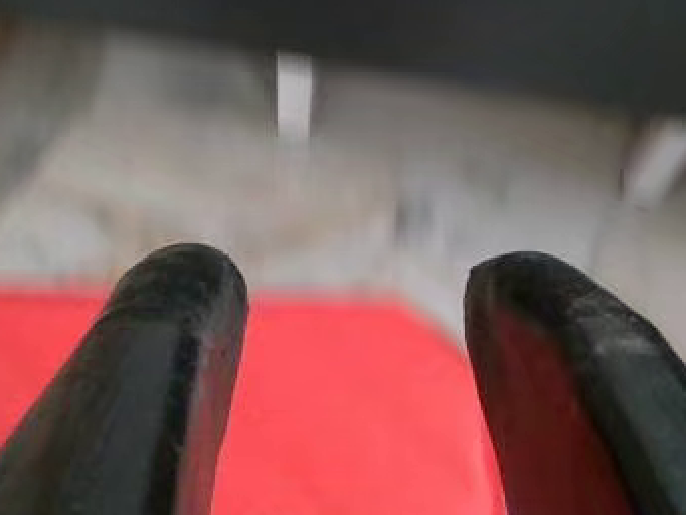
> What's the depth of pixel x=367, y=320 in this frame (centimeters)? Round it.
approximately 33cm
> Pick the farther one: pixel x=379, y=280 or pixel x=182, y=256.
pixel x=379, y=280
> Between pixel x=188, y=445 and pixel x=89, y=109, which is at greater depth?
pixel x=89, y=109
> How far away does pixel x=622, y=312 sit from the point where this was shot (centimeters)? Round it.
approximately 8cm
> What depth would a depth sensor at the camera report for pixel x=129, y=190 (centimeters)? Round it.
approximately 90cm
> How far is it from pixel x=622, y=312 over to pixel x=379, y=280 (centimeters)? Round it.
approximately 80cm
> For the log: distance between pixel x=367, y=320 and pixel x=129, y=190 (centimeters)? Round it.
approximately 62cm
